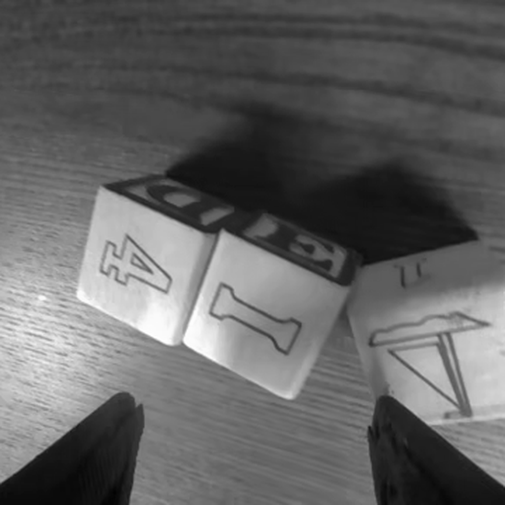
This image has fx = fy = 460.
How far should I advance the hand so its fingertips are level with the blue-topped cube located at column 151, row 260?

2.2 cm.

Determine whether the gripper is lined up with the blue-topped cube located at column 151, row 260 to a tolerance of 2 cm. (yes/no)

No.

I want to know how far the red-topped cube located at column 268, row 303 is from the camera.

9.8 cm.

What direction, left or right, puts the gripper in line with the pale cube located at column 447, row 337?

Right.

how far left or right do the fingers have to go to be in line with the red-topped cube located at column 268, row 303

0.3 cm right.

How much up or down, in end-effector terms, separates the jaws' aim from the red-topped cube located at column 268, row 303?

2.0 cm up.

